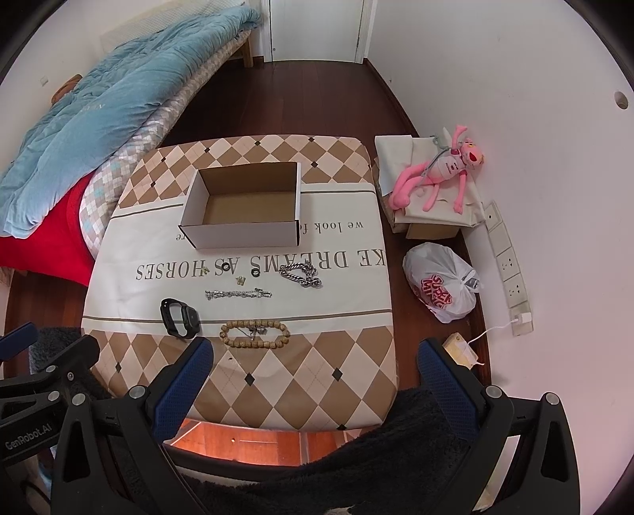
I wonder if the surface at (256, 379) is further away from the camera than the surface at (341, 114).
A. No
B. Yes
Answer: A
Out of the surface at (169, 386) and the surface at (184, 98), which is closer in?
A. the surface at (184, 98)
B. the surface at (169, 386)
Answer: B
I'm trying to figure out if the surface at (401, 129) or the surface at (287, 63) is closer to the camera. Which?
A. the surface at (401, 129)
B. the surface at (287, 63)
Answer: A
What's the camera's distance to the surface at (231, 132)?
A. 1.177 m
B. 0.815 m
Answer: A
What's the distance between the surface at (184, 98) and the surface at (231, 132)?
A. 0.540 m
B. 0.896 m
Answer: A
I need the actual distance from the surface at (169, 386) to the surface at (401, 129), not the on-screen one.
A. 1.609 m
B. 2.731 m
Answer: A
